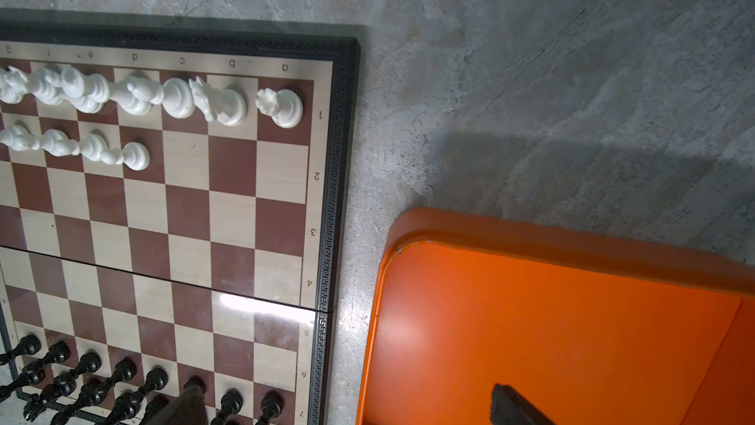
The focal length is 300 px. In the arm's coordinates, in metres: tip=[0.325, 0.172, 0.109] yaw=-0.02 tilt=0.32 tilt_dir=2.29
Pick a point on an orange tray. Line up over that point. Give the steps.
Orange tray: at (551, 317)
Spot straight below the gripper: (364, 324)
Offset right in the image ~ 0.102 m
Offset up in the image ~ -0.013 m (measured parallel to the ground, though from here the point appears above the landing spot)
Image right, in the arm's axes = (cos(yaw), sin(yaw)) = (cos(-0.02), sin(-0.02)) = (1.000, -0.020)
Image up, in the arm's axes = (-sin(yaw), cos(yaw)) = (0.020, 1.000)
Move = offset right * image right + offset up * image up = 0.102 * (1.000, -0.020) + (-0.013) * (0.020, 1.000) = (0.102, -0.015) m
Target = tip + move = (0.325, 0.172) + (0.102, -0.015) = (0.427, 0.157) m
Distance to move = sqrt(0.102**2 + (-0.015)**2) = 0.103 m
Lined up before moving (within 0.02 m)? 0.103 >= 0.02, so no
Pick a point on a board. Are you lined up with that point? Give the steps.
Board: at (168, 230)
Spot straight below the gripper: (364, 324)
Offset right in the image ~ -0.138 m
Offset up in the image ~ 0.027 m
Image right, in the arm's axes = (cos(yaw), sin(yaw)) = (cos(-0.02), sin(-0.02)) = (1.000, -0.020)
Image up, in the arm's axes = (-sin(yaw), cos(yaw)) = (0.020, 1.000)
Move = offset right * image right + offset up * image up = -0.138 * (1.000, -0.020) + 0.027 * (0.020, 1.000) = (-0.137, 0.030) m
Target = tip + move = (0.325, 0.172) + (-0.137, 0.030) = (0.188, 0.202) m
Distance to move = sqrt((-0.137)**2 + 0.030**2) = 0.140 m
Lined up (within 0.02 m)? 0.140 >= 0.02, so no
